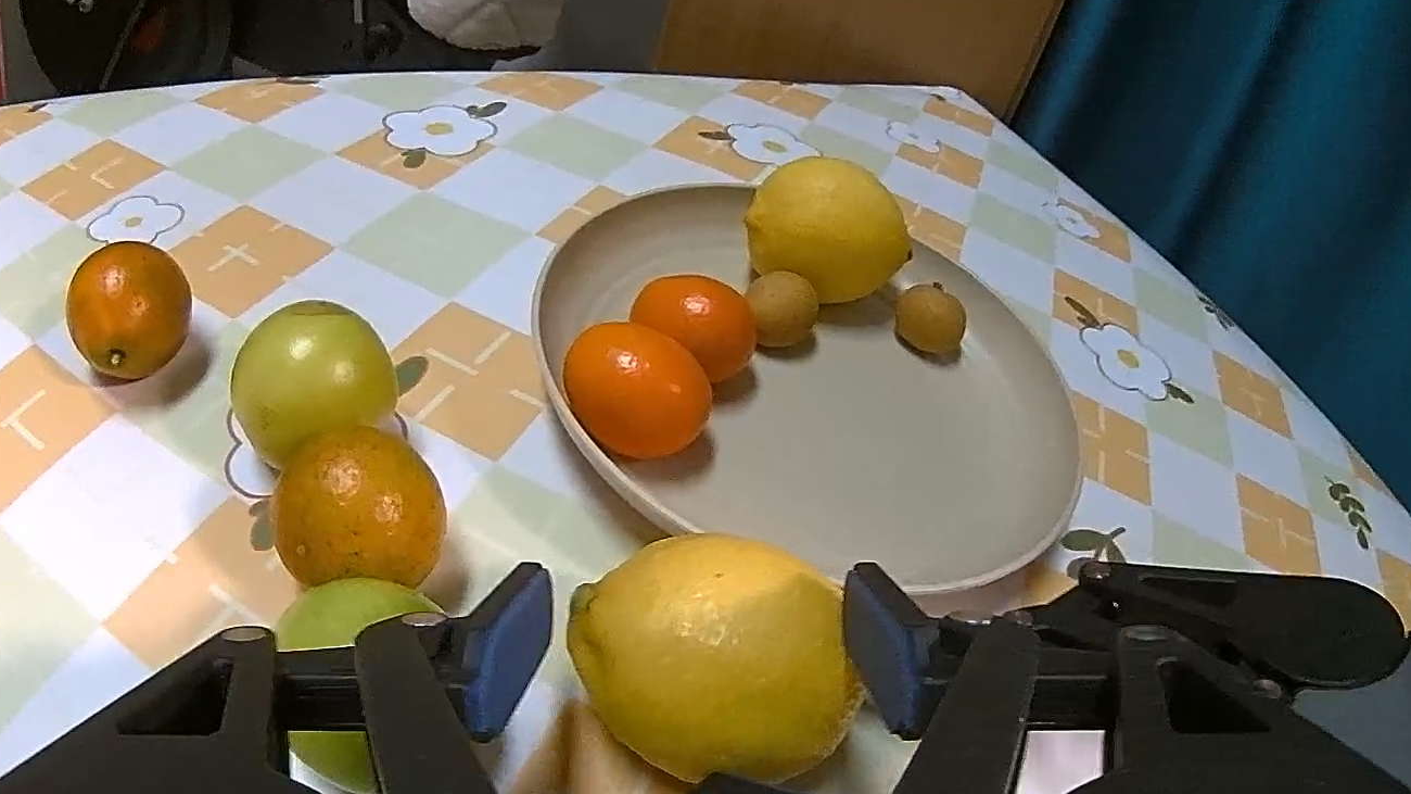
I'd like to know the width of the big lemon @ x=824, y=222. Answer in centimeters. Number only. 6.3
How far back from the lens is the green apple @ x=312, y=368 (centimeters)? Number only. 18.8
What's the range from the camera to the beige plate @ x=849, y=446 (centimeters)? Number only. 26.8
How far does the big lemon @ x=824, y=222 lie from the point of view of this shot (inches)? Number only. 11.3
